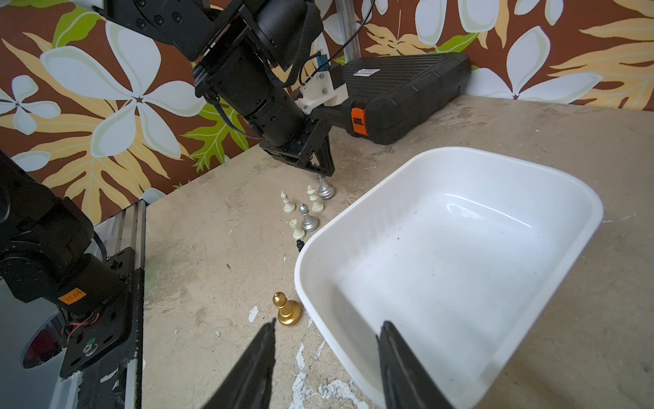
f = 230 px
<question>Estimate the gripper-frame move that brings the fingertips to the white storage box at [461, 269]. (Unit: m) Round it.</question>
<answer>right 0.14 metres, then down 0.07 metres, then forward 0.12 metres</answer>
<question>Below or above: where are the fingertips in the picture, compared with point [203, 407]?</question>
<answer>above</answer>
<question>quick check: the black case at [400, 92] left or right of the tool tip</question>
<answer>right</answer>
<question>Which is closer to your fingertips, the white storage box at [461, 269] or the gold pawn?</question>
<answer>the gold pawn</answer>
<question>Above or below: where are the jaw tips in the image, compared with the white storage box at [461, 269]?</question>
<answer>below</answer>
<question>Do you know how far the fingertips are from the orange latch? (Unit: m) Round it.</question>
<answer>0.42 metres</answer>
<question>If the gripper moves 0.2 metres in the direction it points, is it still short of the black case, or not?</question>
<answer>yes</answer>
